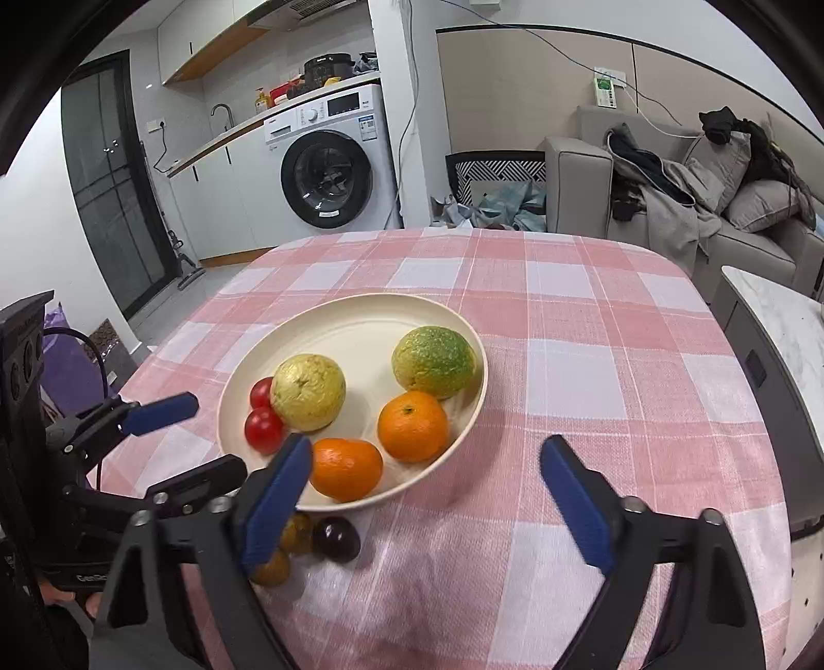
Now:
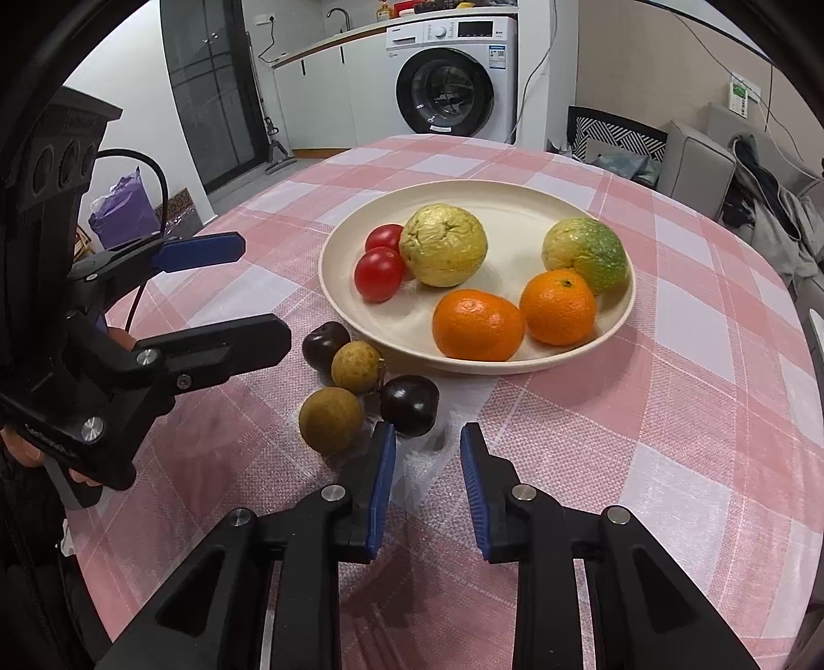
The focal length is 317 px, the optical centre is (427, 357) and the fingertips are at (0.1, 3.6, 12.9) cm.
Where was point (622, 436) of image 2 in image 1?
[499, 521]
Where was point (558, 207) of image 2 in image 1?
[415, 306]
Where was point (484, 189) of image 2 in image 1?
[348, 305]
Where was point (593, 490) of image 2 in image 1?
[477, 577]
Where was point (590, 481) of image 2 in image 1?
[474, 569]
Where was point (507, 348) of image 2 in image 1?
[365, 484]
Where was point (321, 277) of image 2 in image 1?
[220, 439]
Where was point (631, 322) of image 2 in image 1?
[497, 405]
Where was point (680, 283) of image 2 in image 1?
[555, 334]
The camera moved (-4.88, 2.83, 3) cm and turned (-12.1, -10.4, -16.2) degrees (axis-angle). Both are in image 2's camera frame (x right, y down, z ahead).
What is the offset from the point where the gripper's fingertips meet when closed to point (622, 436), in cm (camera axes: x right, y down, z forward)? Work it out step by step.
Match in image 1: (499, 521)
Lens distortion: too large to triangulate
Estimated depth: about 12.6 cm
Right of the camera: about 9.2 cm
Down from the camera: about 3.8 cm
From the fingertips = (right, down, depth) - fingertips = (9.2, 3.8, 12.6) - (0.1, 3.6, 12.9) = (9.1, 0.2, -0.3) cm
If I closed now, would that point be between the fingertips? no
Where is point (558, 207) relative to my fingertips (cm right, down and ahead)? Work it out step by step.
Match in image 1: (415, 306)
Lens distortion: too large to triangulate
Estimated depth: about 21.8 cm
Right of the camera: about 10.5 cm
Down from the camera: about -12.0 cm
From the fingertips = (right, down, depth) - fingertips = (10.5, -12.0, 21.8) - (0.1, 3.6, 12.9) = (10.4, -15.6, 8.9) cm
If I closed now, would that point be between the fingertips? no
